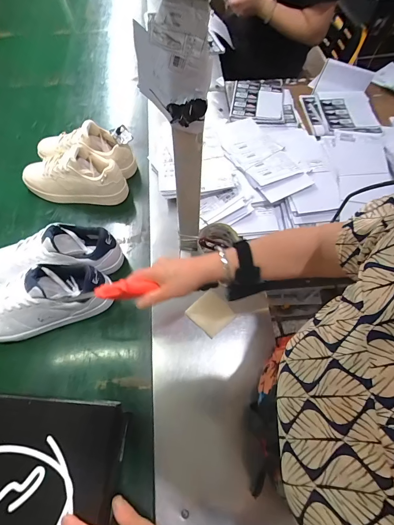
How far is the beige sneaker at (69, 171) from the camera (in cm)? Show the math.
Opposite edges: (22, 175), (126, 180)
Physical size parallel to the image plane ≈ 25.6 cm
Size in pixels = √((126 - 22)² + (180 - 175)²) = 104 px
Focal length ≈ 300 px
Distance from the camera = focal length · physical size / size in pixels = 300 · 25.6 / 104 = 73.8 cm
